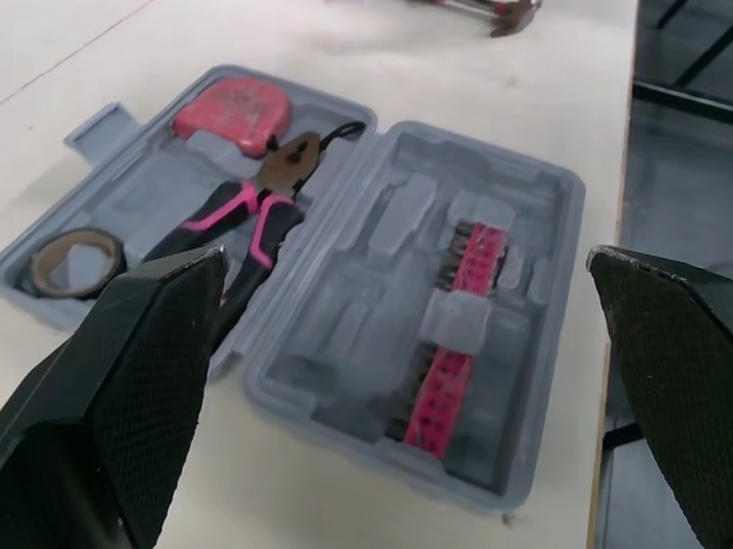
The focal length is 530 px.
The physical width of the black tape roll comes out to 44 mm.
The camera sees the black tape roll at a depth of 239 mm.
